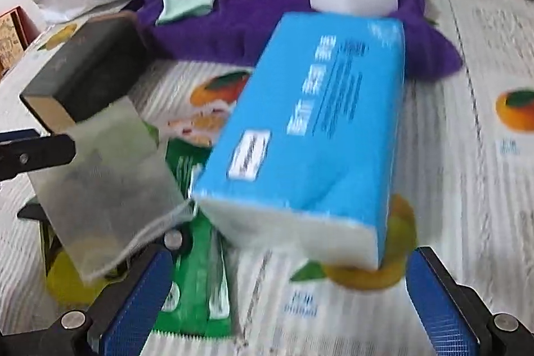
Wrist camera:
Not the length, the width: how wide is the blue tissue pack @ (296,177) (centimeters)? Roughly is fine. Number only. 8
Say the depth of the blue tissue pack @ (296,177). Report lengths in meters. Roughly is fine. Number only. 0.15
